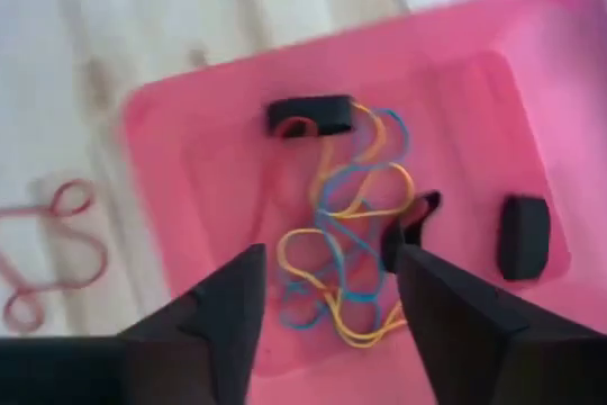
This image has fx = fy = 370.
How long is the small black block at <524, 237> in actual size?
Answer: About 2.1 inches
